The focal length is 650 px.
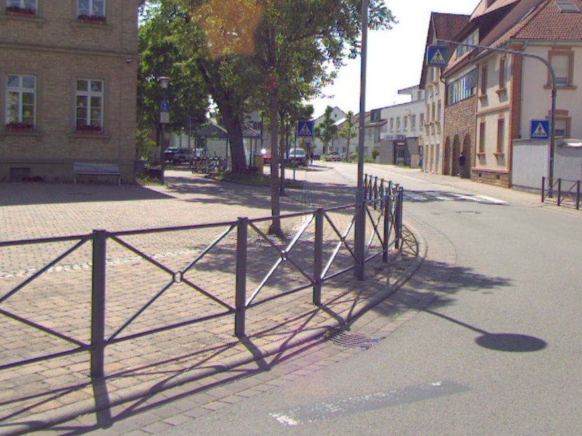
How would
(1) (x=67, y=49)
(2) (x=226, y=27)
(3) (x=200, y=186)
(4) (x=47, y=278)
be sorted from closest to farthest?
(4) (x=47, y=278), (2) (x=226, y=27), (3) (x=200, y=186), (1) (x=67, y=49)

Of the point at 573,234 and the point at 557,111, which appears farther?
the point at 557,111

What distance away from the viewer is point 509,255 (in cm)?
1077

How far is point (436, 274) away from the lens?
9.30 m

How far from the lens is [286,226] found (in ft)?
42.8

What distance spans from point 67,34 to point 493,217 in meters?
17.4

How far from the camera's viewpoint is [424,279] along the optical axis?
894cm

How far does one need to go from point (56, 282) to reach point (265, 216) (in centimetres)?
739

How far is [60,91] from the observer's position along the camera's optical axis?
25.0 metres

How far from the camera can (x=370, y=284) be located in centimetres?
815

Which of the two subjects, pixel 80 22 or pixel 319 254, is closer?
pixel 319 254

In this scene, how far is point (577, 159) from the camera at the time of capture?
25.0 meters

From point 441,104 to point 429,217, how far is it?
36.4m

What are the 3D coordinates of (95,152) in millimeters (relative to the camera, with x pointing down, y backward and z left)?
(-2520, -25760, 7780)

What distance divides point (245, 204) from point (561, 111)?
21.6 m

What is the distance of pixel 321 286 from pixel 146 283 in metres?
2.08

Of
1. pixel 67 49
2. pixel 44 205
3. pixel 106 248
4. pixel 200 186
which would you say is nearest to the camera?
pixel 106 248

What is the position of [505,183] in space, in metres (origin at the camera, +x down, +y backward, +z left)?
(-1.67, -32.31, -10.64)

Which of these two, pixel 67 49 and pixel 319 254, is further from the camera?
pixel 67 49

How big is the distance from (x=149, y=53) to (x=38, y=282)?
43.0 meters

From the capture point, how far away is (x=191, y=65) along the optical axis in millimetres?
32438

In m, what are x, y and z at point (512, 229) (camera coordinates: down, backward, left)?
(0.23, -14.23, -4.83)

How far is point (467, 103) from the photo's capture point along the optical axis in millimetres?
40860
